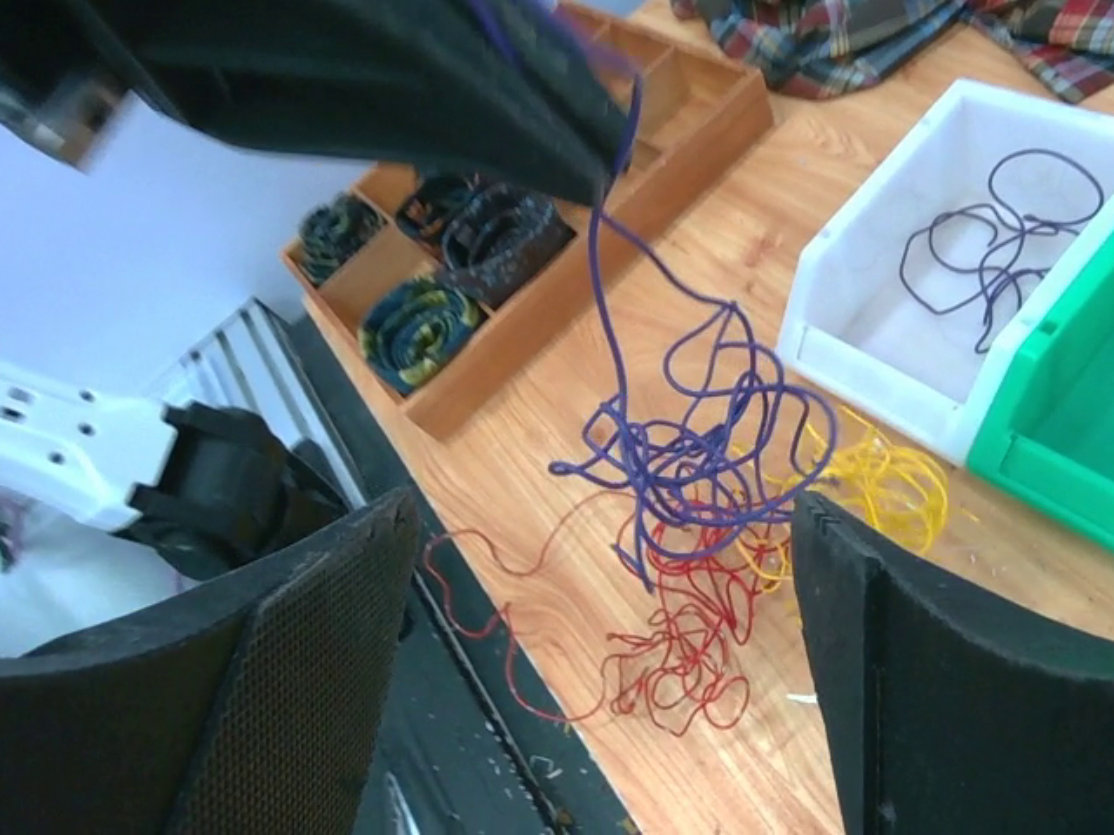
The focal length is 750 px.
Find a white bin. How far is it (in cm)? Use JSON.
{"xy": [855, 303], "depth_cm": 44.3}
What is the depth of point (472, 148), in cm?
14.0
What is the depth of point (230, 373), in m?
0.669
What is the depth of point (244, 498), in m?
0.414
